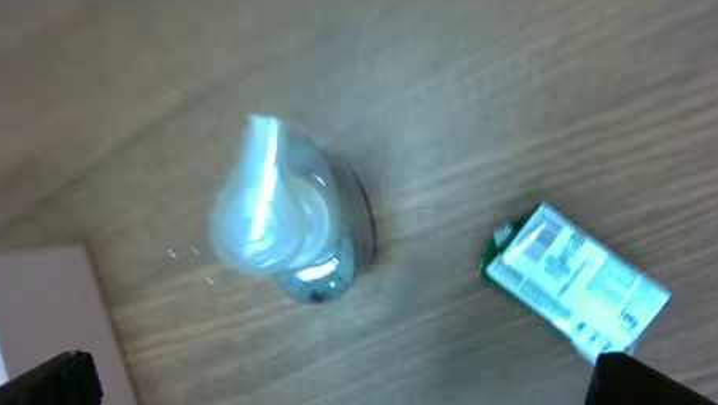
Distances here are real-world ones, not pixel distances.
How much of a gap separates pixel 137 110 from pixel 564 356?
33.1 cm

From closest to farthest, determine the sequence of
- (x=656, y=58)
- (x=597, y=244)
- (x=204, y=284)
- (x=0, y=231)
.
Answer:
(x=597, y=244)
(x=656, y=58)
(x=204, y=284)
(x=0, y=231)

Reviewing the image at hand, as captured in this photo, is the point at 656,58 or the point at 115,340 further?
the point at 115,340

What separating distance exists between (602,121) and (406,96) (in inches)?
4.75

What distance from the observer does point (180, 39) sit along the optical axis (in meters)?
0.361

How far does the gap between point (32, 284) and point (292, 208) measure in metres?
0.217

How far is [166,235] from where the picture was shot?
36.1cm

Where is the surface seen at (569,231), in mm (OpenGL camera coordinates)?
(118, -17, -297)

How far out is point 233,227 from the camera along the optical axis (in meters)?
0.182

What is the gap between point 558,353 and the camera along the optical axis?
32.4cm

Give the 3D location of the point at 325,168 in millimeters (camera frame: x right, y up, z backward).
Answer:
(-16, 17, -249)

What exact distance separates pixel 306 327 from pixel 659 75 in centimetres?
27.1

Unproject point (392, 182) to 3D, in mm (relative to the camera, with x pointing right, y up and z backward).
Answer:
(21, 13, -339)

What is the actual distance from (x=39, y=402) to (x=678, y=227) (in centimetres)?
33.7

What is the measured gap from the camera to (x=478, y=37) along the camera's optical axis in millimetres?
332

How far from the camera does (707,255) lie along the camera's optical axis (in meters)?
0.312

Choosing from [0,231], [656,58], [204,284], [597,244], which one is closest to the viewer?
[597,244]

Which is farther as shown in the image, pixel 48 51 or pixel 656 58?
pixel 48 51

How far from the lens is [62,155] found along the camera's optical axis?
1.226 ft

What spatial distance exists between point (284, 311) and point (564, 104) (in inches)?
8.83

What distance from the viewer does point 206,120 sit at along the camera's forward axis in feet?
1.174

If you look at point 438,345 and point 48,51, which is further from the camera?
point 48,51

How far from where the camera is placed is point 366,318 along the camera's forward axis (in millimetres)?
341
